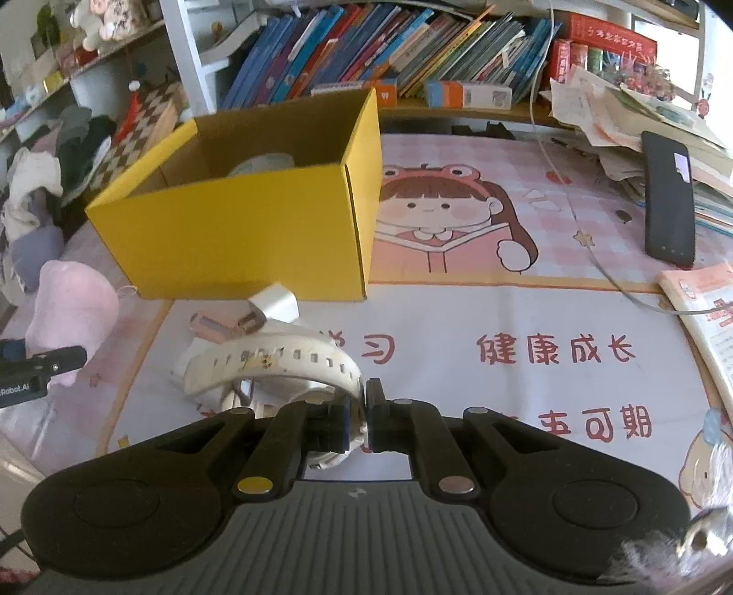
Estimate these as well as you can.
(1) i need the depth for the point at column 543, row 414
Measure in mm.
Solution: approximately 190 millimetres
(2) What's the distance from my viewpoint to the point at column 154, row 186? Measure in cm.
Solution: approximately 30.8 centimetres
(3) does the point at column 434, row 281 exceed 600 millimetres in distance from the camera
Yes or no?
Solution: no
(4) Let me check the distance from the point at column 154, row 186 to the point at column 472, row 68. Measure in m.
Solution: approximately 0.530 metres
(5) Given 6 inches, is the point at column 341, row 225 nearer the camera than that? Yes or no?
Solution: no
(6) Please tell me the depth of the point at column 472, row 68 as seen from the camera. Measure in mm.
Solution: approximately 464 millimetres
